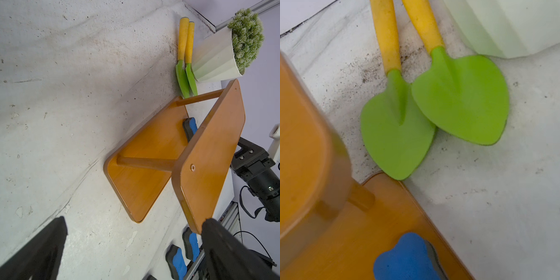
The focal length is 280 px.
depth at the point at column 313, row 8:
0.396 m
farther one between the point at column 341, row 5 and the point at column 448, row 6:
the point at column 341, row 5
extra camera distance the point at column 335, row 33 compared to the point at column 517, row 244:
0.182 m
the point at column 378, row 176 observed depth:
0.226 m
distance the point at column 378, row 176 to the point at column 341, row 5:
0.269 m
